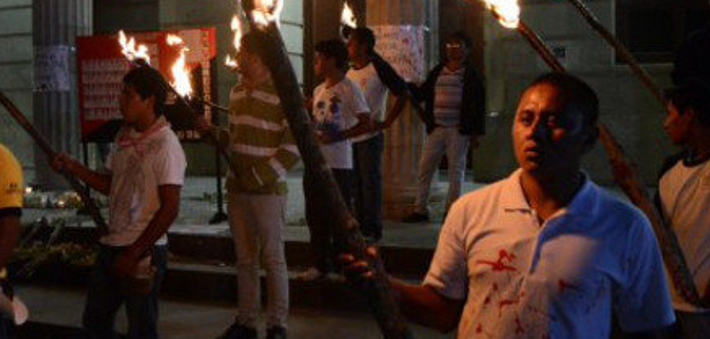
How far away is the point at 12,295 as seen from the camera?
4509mm

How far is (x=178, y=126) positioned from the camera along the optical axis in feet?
32.9

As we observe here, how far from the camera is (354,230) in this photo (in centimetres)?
232

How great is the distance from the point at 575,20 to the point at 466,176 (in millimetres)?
2866

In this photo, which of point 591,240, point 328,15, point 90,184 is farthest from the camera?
point 328,15

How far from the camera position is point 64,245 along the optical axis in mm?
9451

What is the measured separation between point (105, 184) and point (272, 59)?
3505mm

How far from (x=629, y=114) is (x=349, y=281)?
10153 mm

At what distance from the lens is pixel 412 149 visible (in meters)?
10.3

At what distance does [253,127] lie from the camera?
6263 millimetres

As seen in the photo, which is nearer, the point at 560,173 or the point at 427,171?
the point at 560,173

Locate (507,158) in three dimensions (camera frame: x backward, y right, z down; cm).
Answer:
(-1244, 194, -14)

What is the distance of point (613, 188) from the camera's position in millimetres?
11829

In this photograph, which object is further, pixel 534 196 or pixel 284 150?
pixel 284 150

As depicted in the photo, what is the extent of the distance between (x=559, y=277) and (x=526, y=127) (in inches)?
16.4

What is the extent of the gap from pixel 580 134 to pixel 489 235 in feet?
1.22

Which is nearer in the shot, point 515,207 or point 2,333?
point 515,207

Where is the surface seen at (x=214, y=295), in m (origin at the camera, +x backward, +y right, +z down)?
(-8.25, -1.20, 1.07)

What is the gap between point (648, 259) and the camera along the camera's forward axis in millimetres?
2628

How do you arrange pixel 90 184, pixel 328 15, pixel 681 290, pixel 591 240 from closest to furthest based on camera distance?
pixel 591 240, pixel 681 290, pixel 90 184, pixel 328 15

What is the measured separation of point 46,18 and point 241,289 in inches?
344

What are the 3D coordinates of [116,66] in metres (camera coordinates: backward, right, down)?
(-11.26, -2.79, -1.21)

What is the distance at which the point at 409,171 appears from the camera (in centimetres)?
1015
